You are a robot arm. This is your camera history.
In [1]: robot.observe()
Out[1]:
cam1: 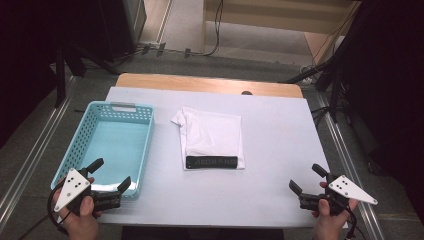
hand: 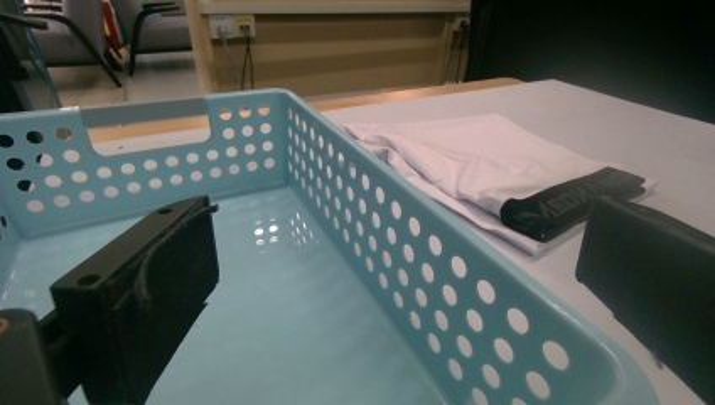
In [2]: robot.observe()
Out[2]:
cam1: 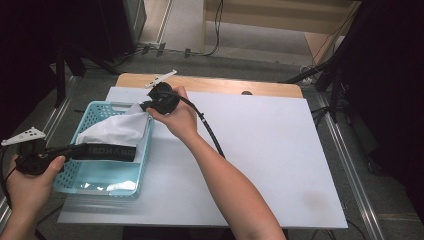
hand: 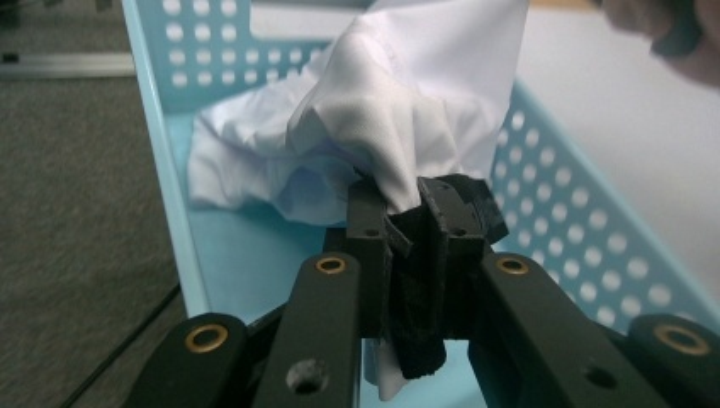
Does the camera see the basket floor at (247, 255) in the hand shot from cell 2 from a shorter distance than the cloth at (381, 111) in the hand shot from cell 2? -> no
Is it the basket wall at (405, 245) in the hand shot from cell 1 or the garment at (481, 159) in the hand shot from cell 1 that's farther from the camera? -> It would be the garment.
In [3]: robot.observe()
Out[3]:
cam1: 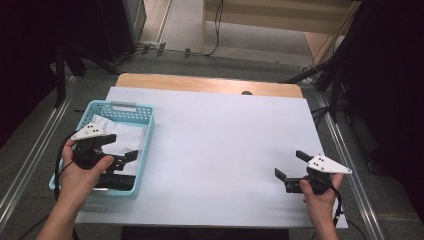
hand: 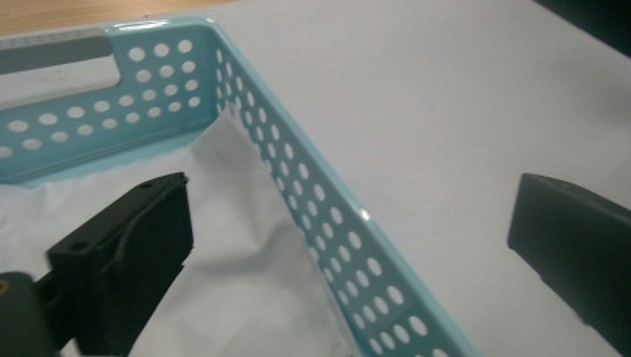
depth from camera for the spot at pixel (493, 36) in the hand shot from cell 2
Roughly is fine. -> 157 millimeters.
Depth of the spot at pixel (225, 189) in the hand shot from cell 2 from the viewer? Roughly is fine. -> Somewhere near 218 millimeters.
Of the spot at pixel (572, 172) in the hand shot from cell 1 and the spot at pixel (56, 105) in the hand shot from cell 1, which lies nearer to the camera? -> The spot at pixel (572, 172) in the hand shot from cell 1 is closer to the camera.
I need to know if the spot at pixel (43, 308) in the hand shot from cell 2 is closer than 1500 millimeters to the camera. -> yes
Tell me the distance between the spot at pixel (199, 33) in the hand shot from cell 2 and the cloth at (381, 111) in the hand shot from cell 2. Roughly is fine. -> Approximately 170 millimeters.
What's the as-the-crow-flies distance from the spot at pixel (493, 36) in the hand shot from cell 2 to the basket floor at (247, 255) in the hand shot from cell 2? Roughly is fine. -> That's roughly 165 millimeters.
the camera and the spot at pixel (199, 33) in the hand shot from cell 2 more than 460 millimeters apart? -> no
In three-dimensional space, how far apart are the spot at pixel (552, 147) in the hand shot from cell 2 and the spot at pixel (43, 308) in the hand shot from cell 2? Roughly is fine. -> Approximately 930 millimeters.
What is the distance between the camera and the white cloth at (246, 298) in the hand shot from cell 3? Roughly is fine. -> Roughly 192 millimeters.
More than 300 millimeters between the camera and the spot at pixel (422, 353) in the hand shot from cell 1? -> no
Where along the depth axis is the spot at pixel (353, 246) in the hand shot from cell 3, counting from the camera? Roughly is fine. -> I'd say 160 millimeters.
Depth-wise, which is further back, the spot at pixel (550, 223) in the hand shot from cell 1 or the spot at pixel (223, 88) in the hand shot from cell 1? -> Looks like the spot at pixel (223, 88) in the hand shot from cell 1.
